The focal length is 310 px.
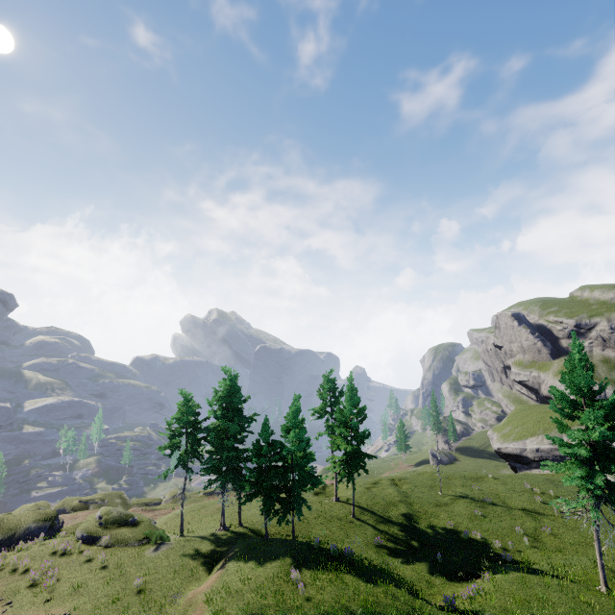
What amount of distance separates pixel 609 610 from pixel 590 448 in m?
8.15

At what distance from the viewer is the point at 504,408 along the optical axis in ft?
261

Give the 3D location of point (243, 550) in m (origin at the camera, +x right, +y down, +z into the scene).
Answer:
(-4.48, 17.03, 21.58)

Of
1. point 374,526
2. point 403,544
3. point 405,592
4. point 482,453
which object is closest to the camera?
point 405,592

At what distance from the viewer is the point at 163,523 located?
32000mm

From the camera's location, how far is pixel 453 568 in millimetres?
22188

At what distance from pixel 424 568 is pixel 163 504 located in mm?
50853

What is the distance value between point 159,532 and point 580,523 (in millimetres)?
36865

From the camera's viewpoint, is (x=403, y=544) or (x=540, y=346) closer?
(x=403, y=544)

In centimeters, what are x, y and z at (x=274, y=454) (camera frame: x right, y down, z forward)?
(-274, 1212, 2542)

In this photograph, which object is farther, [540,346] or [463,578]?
[540,346]

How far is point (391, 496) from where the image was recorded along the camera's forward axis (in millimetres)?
33594

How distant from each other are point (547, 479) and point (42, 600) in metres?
50.0

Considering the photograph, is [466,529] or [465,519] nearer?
[466,529]

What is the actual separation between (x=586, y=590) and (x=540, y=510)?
1397cm

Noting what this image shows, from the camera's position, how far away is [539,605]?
16.6 metres

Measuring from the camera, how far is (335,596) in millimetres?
16234

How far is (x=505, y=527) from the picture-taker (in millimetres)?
27719

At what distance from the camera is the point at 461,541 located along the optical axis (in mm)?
25703

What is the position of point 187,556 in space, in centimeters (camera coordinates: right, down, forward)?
(-883, 1840, 2269)

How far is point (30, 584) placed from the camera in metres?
20.5

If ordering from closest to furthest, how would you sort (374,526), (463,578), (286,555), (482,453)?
(286,555), (463,578), (374,526), (482,453)

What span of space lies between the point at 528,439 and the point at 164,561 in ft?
167
